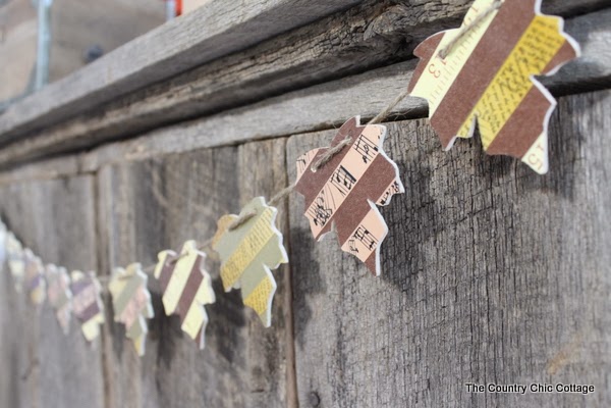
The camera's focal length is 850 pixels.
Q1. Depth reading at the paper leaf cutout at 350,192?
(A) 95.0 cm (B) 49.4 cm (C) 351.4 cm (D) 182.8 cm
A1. B

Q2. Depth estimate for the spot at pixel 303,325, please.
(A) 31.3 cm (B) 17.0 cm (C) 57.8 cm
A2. C

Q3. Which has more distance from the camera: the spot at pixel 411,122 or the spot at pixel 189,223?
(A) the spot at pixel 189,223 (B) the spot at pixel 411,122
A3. A

